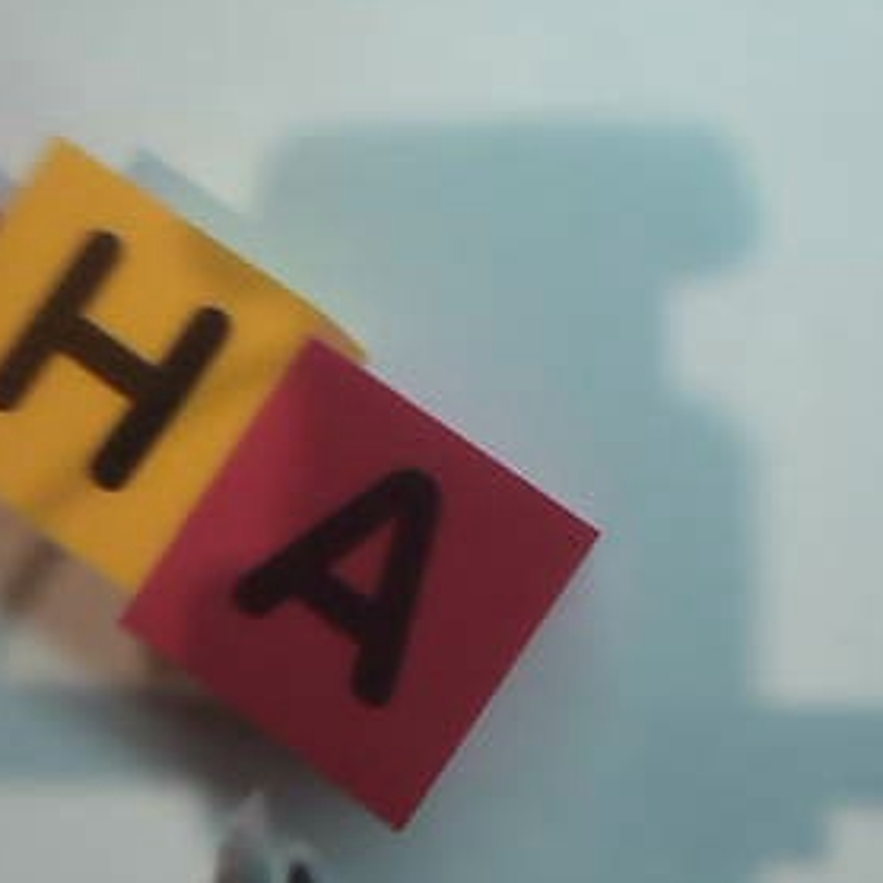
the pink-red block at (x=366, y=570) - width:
2.0 in
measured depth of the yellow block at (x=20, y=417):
8.4 in
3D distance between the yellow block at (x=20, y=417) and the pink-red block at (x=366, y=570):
2.2 in
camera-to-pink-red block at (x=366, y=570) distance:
8.1 in
